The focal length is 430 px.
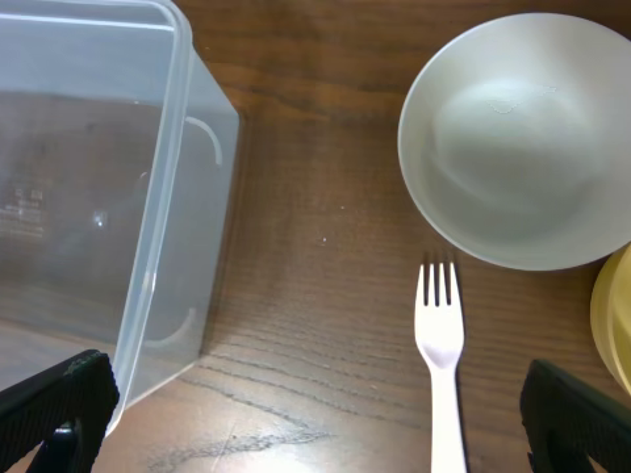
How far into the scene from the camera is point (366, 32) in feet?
0.85

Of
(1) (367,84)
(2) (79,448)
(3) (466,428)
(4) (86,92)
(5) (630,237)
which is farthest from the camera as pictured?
(4) (86,92)

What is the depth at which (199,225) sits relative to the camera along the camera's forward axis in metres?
0.24

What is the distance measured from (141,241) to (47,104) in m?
0.20

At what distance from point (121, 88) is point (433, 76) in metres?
0.19

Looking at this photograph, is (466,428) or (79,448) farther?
(466,428)

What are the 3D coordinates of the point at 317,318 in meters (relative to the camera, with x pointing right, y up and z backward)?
(0.001, -0.047, -0.247)

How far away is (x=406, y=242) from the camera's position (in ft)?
0.80

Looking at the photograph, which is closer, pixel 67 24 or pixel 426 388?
pixel 67 24

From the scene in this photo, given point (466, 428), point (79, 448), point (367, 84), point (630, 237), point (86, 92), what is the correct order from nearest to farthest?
1. point (79, 448)
2. point (630, 237)
3. point (466, 428)
4. point (367, 84)
5. point (86, 92)

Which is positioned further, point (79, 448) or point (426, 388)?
point (426, 388)

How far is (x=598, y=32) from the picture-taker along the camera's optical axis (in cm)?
18.9

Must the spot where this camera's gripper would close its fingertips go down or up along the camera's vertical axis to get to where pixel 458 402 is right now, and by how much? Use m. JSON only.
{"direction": "down", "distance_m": 0.055}

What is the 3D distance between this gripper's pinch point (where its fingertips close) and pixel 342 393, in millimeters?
156

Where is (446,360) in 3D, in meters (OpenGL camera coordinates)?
(0.071, -0.067, -0.230)

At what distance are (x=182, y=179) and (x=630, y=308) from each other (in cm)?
23.1

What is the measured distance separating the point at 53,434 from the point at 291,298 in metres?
0.18

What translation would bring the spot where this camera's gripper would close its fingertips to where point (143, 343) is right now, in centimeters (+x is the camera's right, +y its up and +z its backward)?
(-6.4, -0.6, -6.5)

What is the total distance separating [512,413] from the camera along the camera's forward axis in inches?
8.86

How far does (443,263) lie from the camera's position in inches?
9.38

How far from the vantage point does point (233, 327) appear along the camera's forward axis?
0.25 m

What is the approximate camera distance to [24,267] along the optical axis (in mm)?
280

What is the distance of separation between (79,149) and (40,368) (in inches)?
5.71

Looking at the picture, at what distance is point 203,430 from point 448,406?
142mm

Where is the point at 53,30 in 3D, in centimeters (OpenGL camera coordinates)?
(-13.1, 10.3, -20.9)

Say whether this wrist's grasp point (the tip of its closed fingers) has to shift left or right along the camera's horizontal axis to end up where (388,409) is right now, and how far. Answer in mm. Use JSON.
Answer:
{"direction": "right", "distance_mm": 41}

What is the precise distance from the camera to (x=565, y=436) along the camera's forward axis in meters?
0.08
